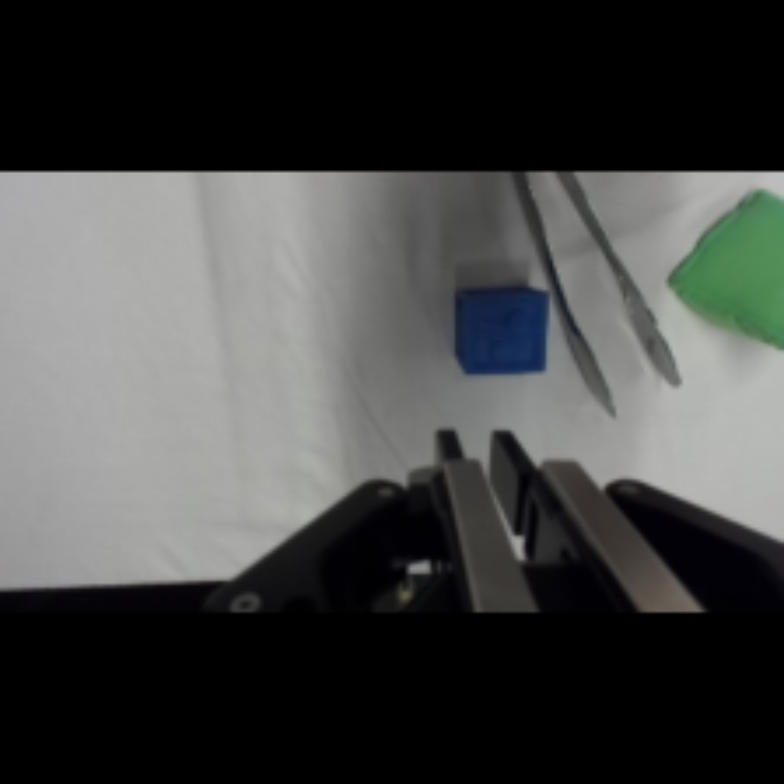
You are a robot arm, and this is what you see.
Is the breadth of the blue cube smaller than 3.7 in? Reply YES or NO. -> YES
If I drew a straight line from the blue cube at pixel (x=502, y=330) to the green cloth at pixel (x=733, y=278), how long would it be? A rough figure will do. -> approx 7 in
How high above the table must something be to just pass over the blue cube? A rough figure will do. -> Its top is 2 in up.
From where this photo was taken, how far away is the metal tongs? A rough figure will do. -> The metal tongs sits about 13 in away.
